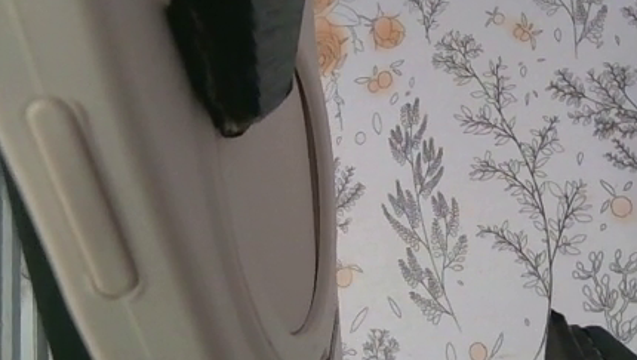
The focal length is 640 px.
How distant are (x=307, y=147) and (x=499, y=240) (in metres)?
0.20

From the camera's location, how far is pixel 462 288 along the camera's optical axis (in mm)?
286

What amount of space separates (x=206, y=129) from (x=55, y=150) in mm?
16

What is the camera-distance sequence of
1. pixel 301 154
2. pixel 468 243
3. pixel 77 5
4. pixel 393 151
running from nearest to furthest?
pixel 77 5 → pixel 301 154 → pixel 468 243 → pixel 393 151

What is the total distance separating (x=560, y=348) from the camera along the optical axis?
0.278ft

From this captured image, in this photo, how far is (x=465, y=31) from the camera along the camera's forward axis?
306mm

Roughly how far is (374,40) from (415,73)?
0.03m

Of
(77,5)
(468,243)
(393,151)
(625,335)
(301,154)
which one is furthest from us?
(393,151)

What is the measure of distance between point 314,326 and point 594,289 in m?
0.20

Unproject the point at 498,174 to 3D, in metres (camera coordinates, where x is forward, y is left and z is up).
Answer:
(0.287, -0.083, 0.003)

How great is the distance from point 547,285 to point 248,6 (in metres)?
0.24

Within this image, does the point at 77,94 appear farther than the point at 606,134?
No

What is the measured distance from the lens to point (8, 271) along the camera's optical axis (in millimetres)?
400

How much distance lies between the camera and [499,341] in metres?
0.27

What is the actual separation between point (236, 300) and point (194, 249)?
11 millimetres

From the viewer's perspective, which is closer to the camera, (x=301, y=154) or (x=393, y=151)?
(x=301, y=154)

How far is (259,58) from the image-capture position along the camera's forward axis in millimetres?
62

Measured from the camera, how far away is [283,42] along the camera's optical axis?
2.66 inches

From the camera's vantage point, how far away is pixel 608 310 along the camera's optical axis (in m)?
0.26

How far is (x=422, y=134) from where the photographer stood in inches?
12.08

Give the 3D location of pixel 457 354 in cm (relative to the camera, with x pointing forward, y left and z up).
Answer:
(28.2, -6.2, -7.8)

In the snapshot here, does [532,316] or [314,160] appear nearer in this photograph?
[314,160]

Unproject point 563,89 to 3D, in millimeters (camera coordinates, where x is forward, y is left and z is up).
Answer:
(280, -113, 42)
